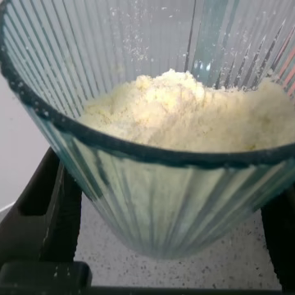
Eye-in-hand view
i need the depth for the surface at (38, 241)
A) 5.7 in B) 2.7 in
B
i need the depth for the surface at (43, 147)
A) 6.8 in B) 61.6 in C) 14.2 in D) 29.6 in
C
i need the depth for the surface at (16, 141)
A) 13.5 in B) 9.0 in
A
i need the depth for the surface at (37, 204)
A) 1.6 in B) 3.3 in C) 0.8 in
B
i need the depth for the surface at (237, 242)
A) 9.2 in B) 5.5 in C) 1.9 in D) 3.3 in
A
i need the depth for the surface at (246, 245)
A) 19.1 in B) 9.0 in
B
